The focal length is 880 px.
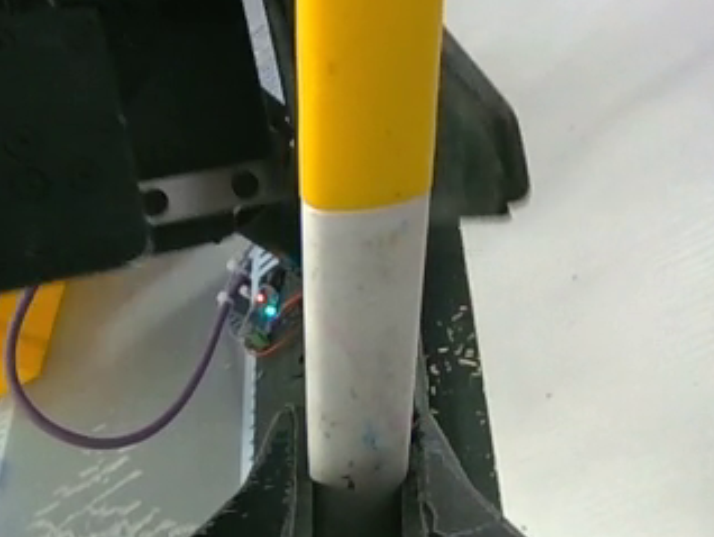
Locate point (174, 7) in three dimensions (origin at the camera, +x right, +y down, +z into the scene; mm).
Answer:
(-37, -53, 182)

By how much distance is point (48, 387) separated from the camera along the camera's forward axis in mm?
786

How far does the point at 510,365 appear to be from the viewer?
1.352 ft

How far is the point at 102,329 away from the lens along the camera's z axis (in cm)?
76.2

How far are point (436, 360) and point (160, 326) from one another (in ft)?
0.961

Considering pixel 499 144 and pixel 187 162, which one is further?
pixel 187 162

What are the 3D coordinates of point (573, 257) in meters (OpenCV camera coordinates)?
(0.103, -0.005, 0.416)

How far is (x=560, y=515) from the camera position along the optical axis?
1.160 feet

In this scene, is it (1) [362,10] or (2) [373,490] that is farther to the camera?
(2) [373,490]

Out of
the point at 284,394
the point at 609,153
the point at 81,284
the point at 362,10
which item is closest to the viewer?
the point at 362,10

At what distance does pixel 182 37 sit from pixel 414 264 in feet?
0.381

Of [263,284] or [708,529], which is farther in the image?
[263,284]

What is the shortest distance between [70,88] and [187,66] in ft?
0.093

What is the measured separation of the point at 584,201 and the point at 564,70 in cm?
9.4

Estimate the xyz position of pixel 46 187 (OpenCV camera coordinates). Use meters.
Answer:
(-0.057, -0.015, 0.162)

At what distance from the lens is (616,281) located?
1.279 feet

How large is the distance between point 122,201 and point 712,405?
0.819ft

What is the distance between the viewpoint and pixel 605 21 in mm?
479

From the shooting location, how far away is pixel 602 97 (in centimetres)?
45.2

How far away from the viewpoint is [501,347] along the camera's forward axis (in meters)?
0.423

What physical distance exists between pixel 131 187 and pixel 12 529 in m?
0.624

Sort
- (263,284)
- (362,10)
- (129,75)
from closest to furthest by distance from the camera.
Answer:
1. (362,10)
2. (129,75)
3. (263,284)

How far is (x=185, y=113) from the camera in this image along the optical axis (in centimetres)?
18.4
